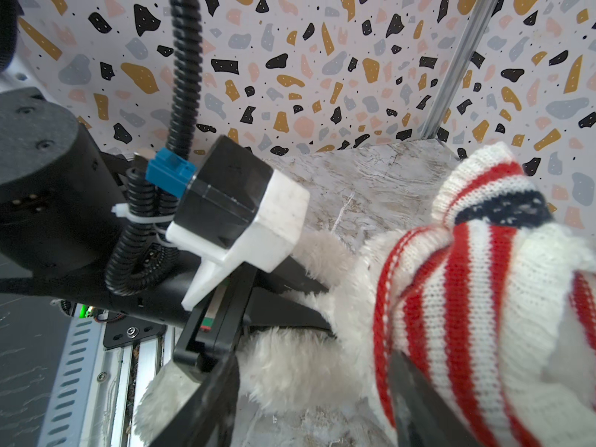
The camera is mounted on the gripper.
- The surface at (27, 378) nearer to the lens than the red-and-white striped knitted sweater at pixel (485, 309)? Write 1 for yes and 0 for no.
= 0
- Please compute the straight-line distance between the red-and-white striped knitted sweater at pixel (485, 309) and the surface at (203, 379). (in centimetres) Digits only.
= 14.8
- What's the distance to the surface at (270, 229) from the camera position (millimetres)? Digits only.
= 95
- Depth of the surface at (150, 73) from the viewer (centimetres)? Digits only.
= 50.6
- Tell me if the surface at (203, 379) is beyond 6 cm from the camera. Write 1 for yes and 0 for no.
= 1
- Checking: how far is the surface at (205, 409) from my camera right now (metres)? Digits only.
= 0.069
